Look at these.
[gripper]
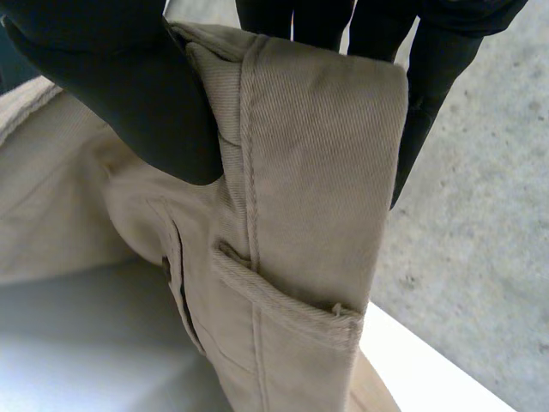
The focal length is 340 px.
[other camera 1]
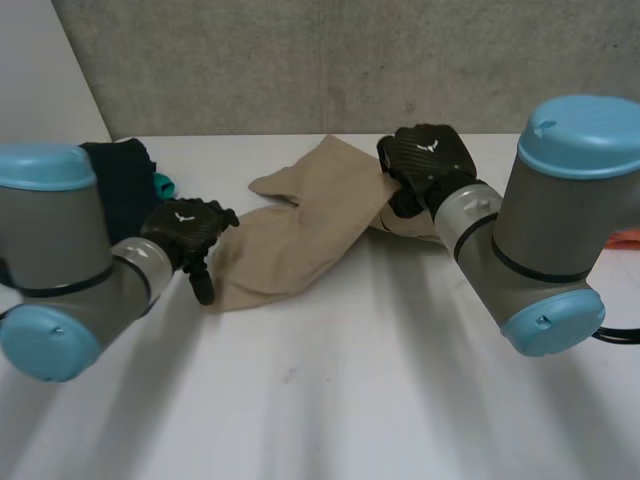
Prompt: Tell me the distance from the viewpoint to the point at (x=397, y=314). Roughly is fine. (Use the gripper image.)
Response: 23 inches

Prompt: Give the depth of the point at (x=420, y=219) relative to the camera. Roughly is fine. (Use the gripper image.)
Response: 23 inches

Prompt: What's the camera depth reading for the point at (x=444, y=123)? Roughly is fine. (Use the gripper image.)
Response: 22 inches

